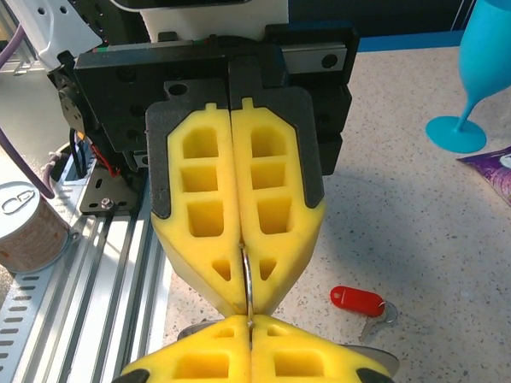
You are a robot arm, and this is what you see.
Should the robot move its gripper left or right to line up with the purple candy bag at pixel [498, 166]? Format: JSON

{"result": "right"}

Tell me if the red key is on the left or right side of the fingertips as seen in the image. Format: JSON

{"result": "right"}

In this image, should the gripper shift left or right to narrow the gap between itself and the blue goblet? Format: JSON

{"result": "right"}

